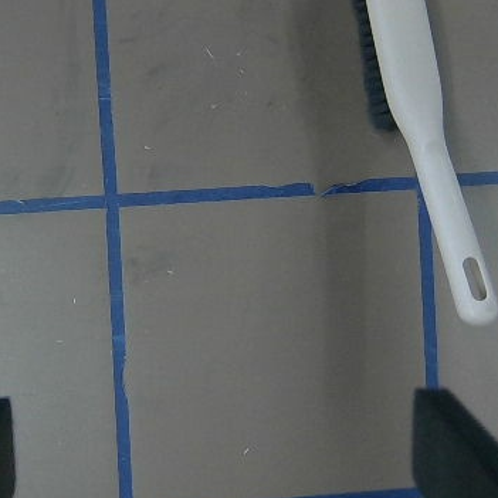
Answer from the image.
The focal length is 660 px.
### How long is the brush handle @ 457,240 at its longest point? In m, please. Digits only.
0.120

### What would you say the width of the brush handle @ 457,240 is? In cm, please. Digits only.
2.5

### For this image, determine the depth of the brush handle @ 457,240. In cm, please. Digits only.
42.2

